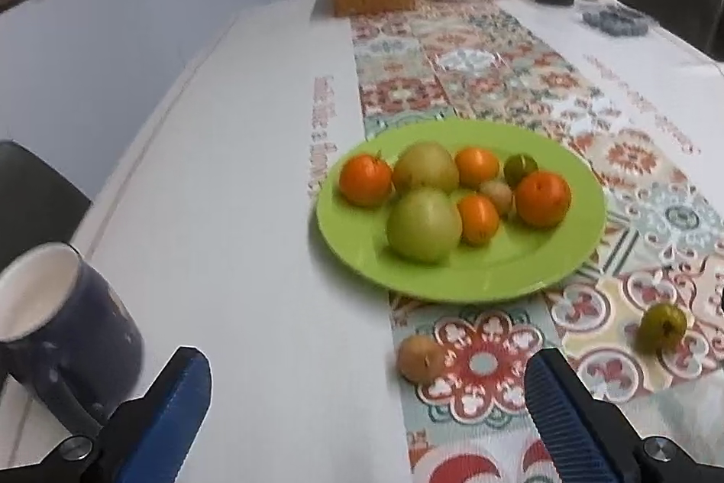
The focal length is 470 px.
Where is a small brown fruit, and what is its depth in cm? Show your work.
Pixel: (421, 358)
Edges: (396, 359), (446, 359)
Size in pixels = 446 - 396 = 50 px
True size ~ 2.7 cm
Depth = focal length * true size / size in pixels = 470 * 2.7 / 50 = 25.4 cm
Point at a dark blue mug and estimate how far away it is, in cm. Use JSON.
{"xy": [64, 325], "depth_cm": 21.1}
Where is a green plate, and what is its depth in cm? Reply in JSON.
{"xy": [556, 263], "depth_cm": 28.4}
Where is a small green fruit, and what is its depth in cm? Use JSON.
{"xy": [662, 327], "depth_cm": 22.9}
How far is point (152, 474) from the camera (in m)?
0.078
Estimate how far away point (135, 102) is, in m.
1.431
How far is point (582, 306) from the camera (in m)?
0.277
